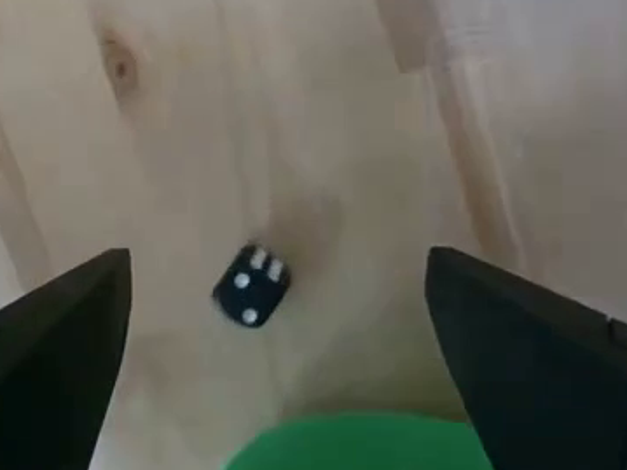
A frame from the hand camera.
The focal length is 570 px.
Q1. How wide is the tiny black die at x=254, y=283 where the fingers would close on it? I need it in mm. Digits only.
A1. 13

